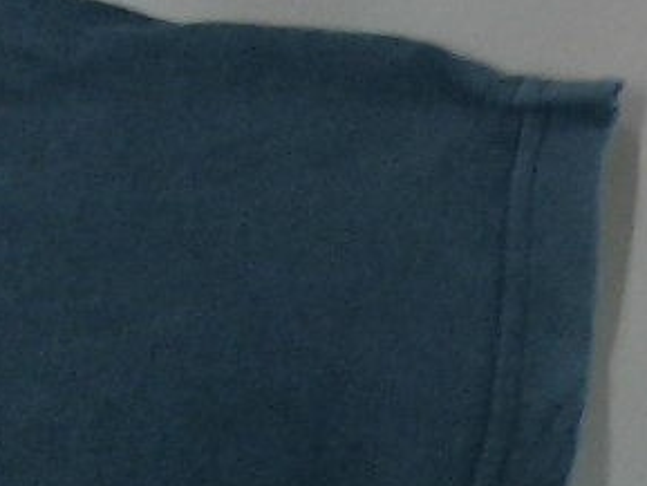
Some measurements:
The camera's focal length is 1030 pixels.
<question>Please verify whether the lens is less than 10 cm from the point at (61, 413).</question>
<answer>no</answer>
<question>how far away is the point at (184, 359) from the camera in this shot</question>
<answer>23.5 cm</answer>
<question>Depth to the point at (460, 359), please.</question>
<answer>22.9 cm</answer>
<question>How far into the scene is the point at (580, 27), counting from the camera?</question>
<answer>26.7 cm</answer>
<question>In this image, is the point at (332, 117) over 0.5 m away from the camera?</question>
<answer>no</answer>
